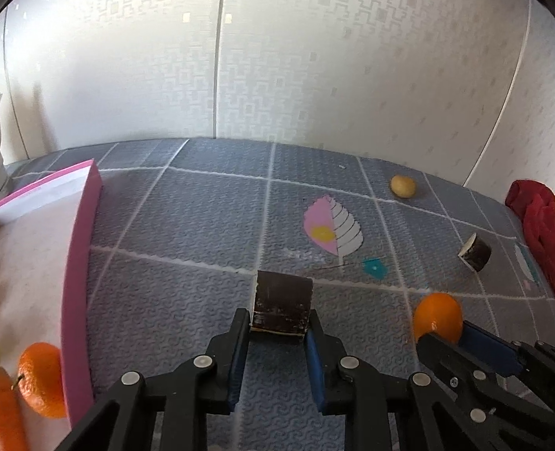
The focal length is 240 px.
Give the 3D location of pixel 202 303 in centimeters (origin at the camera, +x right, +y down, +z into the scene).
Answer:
(-4.4, 4.5, 13.0)

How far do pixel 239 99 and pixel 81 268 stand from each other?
0.238m

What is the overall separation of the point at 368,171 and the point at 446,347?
221 mm

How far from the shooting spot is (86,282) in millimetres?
123

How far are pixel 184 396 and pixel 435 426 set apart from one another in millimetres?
75

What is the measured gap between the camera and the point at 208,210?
187mm

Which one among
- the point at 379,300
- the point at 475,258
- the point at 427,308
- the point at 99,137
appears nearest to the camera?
the point at 427,308

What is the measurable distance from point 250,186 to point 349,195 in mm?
94

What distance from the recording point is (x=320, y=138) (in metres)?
0.290

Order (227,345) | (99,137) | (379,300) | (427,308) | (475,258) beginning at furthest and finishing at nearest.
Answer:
(99,137) → (475,258) → (379,300) → (427,308) → (227,345)

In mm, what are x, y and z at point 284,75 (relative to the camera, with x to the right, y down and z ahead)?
(8, -171, 235)

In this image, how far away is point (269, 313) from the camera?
3.94 inches

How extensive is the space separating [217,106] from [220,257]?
0.201m

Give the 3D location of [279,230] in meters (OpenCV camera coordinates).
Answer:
(0.001, 0.004, 0.180)

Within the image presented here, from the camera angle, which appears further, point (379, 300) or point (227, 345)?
point (379, 300)

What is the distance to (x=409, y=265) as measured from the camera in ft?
0.565

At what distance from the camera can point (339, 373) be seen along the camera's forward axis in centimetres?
7.0

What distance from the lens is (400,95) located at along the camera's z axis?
238 millimetres

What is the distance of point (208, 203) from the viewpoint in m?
0.192

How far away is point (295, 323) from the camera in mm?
100

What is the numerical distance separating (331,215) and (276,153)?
0.109 metres

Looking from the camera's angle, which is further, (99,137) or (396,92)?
(99,137)

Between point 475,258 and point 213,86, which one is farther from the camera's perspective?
point 213,86
